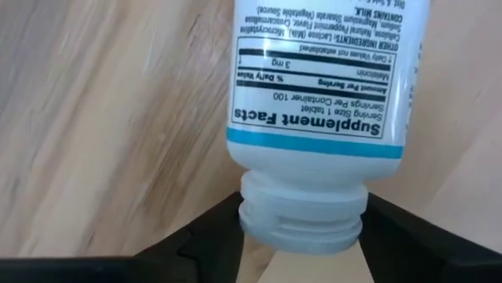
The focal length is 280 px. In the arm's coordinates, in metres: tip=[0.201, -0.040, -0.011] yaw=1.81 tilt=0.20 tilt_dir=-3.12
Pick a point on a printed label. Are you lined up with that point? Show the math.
Printed label: pixel (326, 93)
Going straight down, the gripper lands at: (299, 203)
Error right in the picture ≈ 0.001 m
Error up in the picture ≈ 0.040 m
Picture right, in the arm's axes = (cos(yaw), sin(yaw)) = (cos(1.81), sin(1.81)) = (-0.237, 0.972)
Picture up, in the arm's axes = (-sin(yaw), cos(yaw)) = (-0.972, -0.237)
Move = error right * picture right + error up * picture up = 0.001 * (-0.237, 0.972) + 0.040 * (-0.972, -0.237) = (-0.039, -0.009) m
Target = tip + move = (0.201, -0.040) + (-0.039, -0.009) = (0.162, -0.049) m
Distance to move = sqrt((-0.039)^2 + (-0.009)^2) = 0.040 m
Lined up (within 0.02 m)? 0.040 >= 0.02, so no
